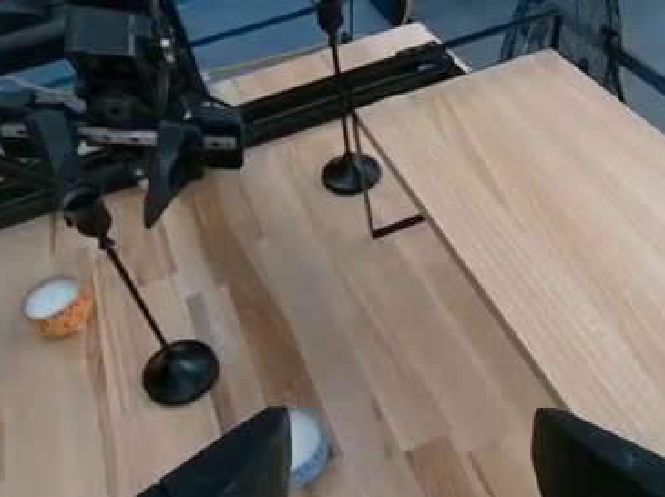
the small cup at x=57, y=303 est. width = 6.0 cm
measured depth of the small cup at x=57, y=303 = 57.8 cm
